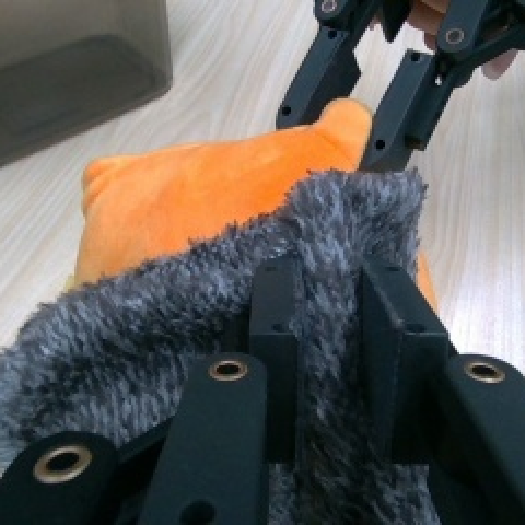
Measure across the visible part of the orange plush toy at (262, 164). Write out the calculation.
True span ~ 8.9 cm
Edges: (85, 224), (368, 130)
Span in pixels = sqrt((368 - 85)**2 + (224 - 130)**2) = 298 px
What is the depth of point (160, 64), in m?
0.343
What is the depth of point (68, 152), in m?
0.326
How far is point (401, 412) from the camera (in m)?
0.076
